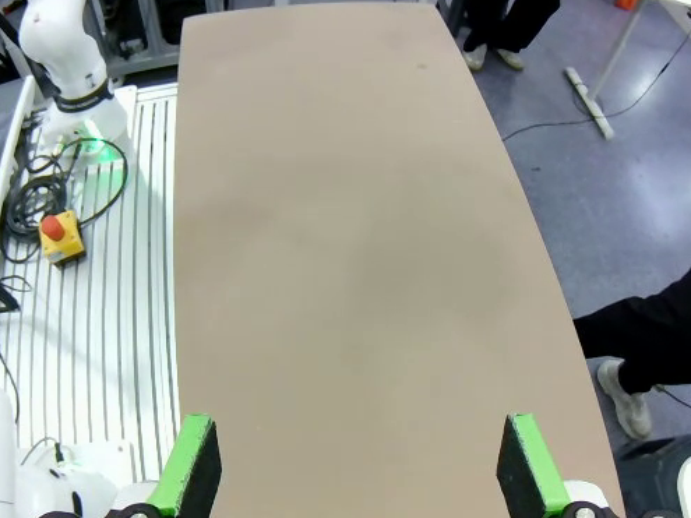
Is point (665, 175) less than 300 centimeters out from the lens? yes
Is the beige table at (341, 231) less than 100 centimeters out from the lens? yes
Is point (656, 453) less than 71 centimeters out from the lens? no
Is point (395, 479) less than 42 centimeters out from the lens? no
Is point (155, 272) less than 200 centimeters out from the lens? yes
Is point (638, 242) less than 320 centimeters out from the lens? yes
